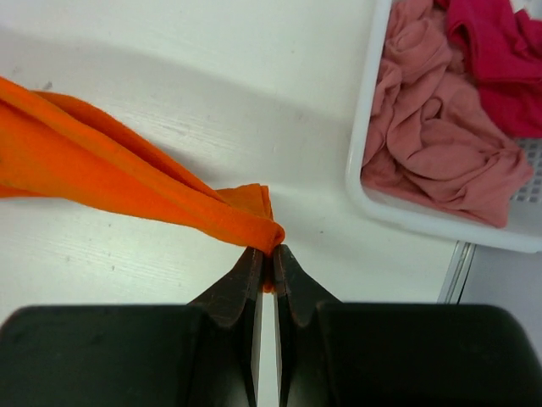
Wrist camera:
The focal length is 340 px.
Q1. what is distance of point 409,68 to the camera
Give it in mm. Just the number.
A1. 303

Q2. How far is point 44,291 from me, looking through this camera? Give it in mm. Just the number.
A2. 386

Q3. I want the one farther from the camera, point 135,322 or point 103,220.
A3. point 103,220

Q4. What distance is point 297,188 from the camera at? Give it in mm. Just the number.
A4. 403

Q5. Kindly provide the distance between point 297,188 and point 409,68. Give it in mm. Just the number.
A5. 173

